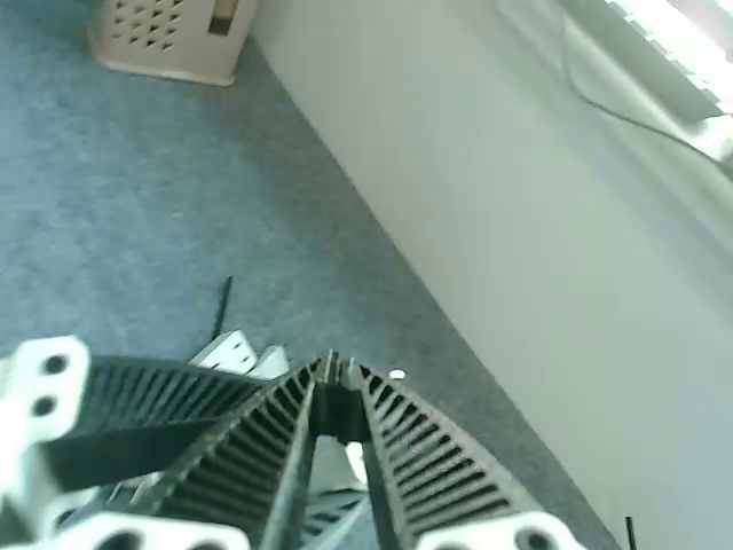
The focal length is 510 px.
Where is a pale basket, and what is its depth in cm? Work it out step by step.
Position in the image: (173, 39)
Endpoints: (91, 42), (244, 42)
Size in pixels = 244 - 91 = 153 px
Actual size ≈ 14.7 cm
Depth = focal length × actual size / size in pixels = 510 × 14.7 / 153 = 49.0 cm
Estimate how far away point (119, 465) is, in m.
0.116
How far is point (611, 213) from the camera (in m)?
0.387
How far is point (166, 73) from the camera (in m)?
0.527
